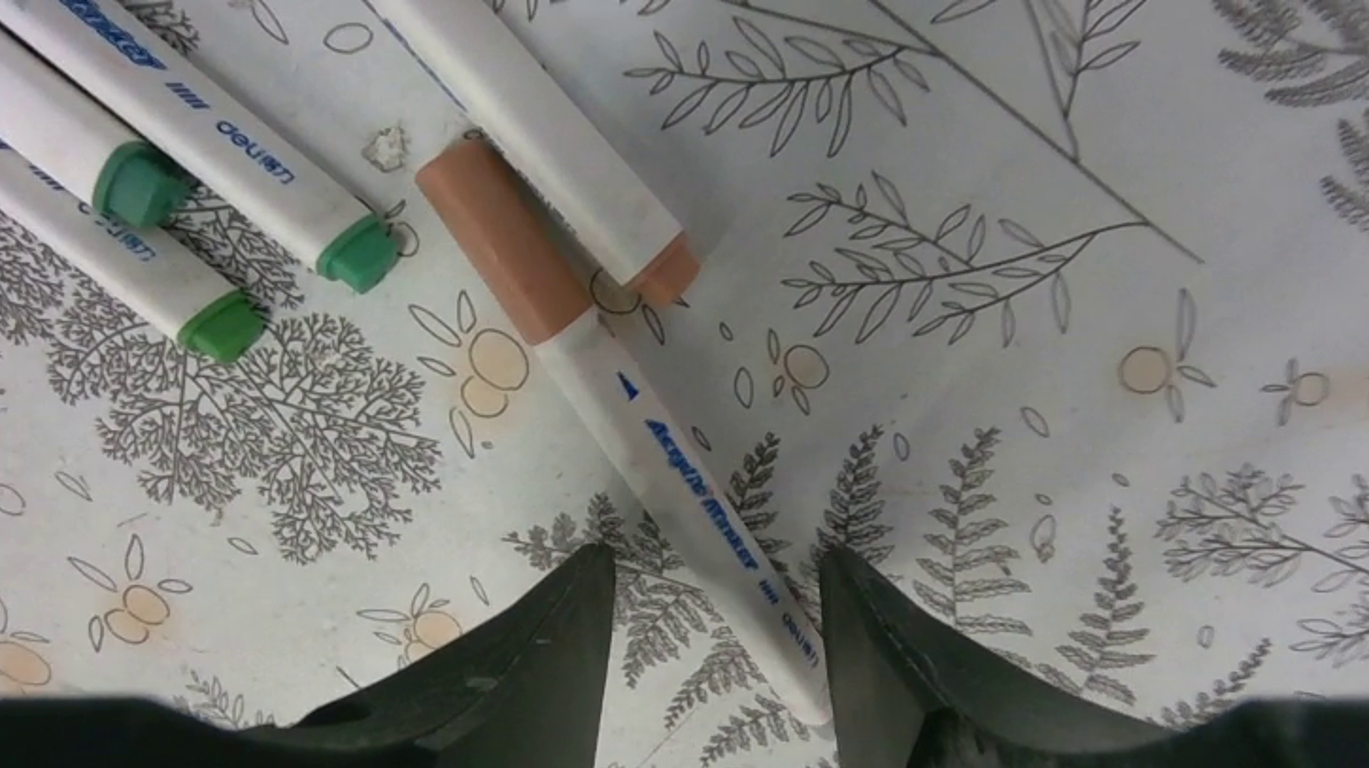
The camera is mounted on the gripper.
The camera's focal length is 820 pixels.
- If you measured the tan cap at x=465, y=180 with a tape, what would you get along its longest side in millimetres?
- About 31 millimeters.
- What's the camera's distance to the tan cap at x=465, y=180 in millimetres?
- Looks like 121 millimeters.
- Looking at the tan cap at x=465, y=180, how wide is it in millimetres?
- It's about 12 millimeters across.
